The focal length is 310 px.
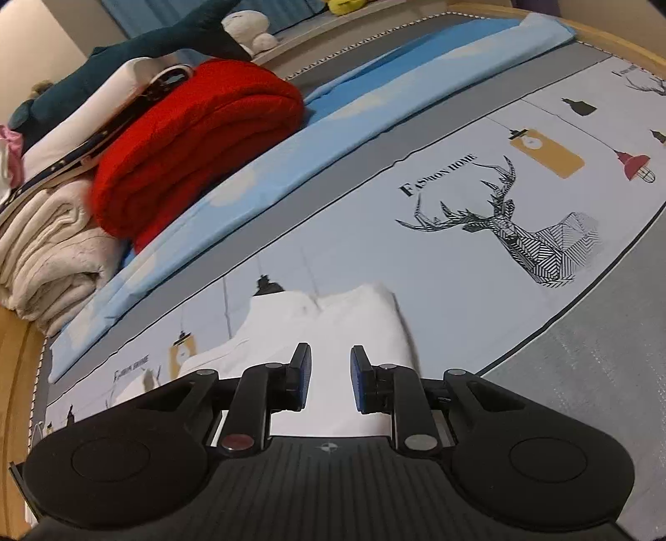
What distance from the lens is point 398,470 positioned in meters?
0.049

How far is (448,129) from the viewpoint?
44.5 cm

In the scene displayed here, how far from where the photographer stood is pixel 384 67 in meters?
0.686

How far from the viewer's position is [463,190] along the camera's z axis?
0.365 m

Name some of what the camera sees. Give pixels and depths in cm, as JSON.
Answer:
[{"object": "folded red blanket", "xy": [200, 137], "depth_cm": 57.8}, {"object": "folded light blue sheet", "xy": [341, 121], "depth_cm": 56.9}]

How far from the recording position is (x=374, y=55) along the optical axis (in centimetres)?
77.9

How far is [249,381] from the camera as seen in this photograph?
0.086 m

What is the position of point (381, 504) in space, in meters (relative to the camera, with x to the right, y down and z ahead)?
(0.009, 0.037, 0.041)

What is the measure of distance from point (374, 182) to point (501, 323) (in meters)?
0.282

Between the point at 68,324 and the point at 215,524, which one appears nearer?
the point at 215,524

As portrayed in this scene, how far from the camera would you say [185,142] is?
57.3 centimetres

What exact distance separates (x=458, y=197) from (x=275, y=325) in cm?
28.1

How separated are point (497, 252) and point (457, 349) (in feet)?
0.379

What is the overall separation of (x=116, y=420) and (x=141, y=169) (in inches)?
27.32

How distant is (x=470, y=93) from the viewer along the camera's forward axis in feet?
1.569

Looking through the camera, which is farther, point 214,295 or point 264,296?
point 214,295

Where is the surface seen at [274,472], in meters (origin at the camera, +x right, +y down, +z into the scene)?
(-0.010, 0.036, 0.049)

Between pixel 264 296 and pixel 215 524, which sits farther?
pixel 264 296
